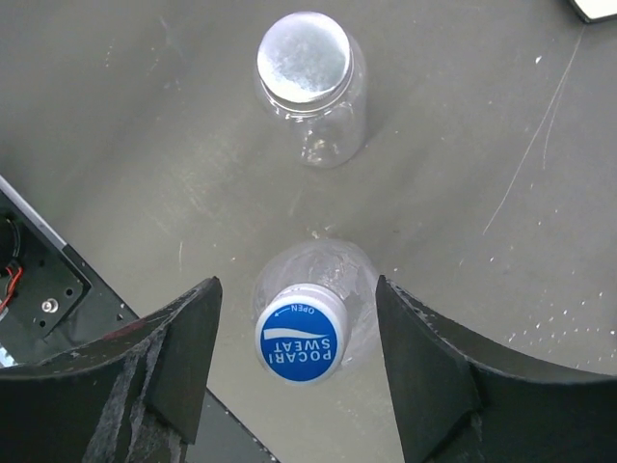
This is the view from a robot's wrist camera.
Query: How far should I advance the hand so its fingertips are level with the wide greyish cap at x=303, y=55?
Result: About 0.126 m
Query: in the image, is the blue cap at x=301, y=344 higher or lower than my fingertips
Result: Lower
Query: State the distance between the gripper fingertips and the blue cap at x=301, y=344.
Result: About 0.036 m
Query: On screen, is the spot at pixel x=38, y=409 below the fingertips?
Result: Yes
